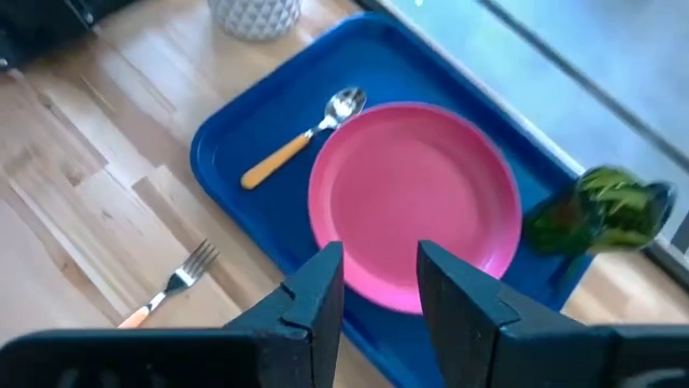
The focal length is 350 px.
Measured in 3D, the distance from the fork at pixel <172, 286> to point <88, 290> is 8cm.
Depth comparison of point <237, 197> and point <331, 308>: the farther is point <237, 197>.
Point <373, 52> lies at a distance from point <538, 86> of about 147cm.
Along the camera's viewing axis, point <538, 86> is 166cm out.
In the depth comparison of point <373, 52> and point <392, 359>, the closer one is point <392, 359>.
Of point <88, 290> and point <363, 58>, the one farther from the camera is point <363, 58>.
